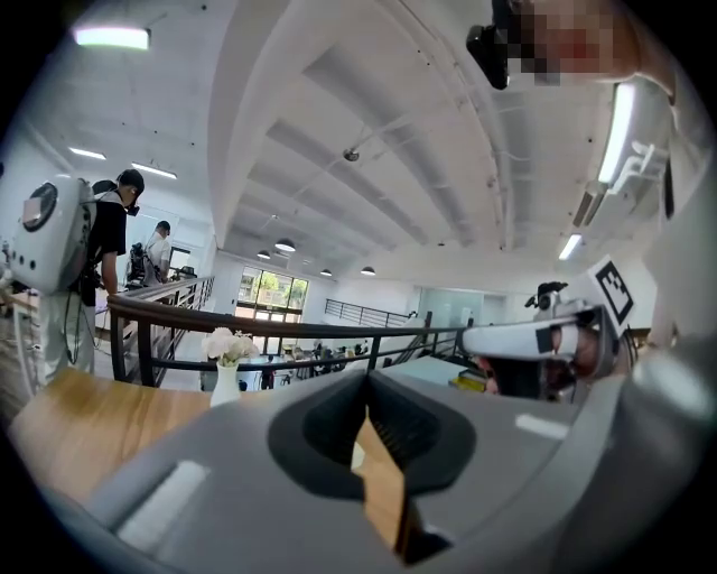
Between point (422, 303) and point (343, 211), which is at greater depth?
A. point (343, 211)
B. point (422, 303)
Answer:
B. point (422, 303)
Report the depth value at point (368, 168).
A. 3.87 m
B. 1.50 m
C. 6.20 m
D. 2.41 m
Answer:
D. 2.41 m
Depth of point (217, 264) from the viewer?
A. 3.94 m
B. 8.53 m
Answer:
A. 3.94 m
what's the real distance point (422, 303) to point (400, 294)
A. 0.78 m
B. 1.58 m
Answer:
A. 0.78 m
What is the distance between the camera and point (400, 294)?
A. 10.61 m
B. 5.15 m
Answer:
B. 5.15 m
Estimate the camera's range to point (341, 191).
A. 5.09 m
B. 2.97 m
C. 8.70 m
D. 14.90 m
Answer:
B. 2.97 m
